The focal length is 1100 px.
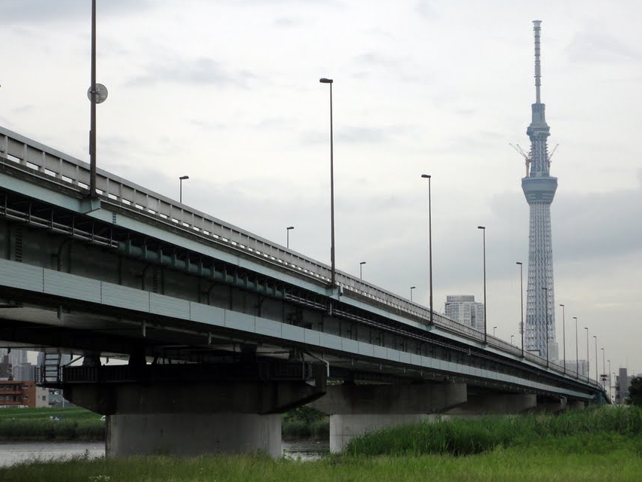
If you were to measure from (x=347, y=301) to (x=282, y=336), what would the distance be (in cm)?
1295

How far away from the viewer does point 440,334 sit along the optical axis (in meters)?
77.6

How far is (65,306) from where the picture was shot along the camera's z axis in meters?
30.3

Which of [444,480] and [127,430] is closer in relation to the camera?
[444,480]

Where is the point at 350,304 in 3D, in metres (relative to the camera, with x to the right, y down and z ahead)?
(1.58, 3.38, 58.48)

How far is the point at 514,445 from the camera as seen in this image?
4369 cm

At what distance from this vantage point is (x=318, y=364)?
168ft

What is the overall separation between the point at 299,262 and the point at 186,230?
1442cm

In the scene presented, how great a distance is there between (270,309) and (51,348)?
10324 mm

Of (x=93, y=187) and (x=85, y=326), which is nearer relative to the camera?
(x=93, y=187)

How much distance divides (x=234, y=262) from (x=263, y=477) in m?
16.2

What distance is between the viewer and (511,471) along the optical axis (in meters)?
31.4

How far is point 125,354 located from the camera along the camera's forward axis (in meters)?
50.5

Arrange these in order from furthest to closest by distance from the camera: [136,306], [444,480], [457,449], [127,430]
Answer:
[127,430], [457,449], [136,306], [444,480]

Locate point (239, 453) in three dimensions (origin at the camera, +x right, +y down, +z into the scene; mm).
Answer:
(-3493, 9097, 47226)

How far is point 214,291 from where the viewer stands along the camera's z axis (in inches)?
1703

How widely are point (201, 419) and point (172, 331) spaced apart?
11.9 m

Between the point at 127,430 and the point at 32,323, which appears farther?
the point at 127,430

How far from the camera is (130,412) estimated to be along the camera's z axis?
51.0 metres

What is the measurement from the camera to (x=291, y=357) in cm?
5074

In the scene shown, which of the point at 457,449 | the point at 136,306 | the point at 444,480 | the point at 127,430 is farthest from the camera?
the point at 127,430

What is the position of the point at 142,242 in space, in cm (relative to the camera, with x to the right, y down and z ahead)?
(-584, 6, 3618)

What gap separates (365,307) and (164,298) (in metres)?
27.1
